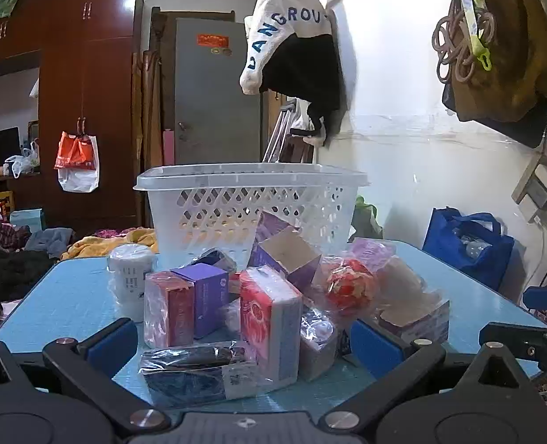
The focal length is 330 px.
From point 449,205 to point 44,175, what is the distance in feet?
8.612

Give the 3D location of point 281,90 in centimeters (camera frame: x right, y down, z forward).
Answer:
(4.3, -58.9, 140.6)

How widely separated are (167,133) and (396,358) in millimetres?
2892

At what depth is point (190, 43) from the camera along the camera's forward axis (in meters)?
2.516

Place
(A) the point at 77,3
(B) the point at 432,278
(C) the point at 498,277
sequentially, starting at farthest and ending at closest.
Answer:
(A) the point at 77,3 → (C) the point at 498,277 → (B) the point at 432,278

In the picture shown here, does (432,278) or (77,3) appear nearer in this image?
(432,278)

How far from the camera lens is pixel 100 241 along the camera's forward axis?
126.1 centimetres

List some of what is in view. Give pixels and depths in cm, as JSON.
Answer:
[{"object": "white lattice plastic basket", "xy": [250, 205], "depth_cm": 36.6}, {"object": "grey door", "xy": [217, 86], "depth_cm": 267.6}, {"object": "jacket", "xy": [296, 51], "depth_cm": 136.7}]

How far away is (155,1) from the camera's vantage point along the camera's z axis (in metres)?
2.472

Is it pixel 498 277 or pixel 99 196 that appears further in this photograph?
pixel 99 196

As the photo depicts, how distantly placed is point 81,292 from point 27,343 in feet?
0.391

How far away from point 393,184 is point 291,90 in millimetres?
620

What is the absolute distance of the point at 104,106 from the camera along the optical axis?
2162 millimetres

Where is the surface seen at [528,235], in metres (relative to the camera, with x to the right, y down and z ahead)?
(0.608, 0.017, 0.612)

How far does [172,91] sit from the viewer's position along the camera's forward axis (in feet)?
8.526

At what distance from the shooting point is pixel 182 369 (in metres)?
0.180

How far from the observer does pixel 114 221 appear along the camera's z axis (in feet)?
7.793

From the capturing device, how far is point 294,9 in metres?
1.337
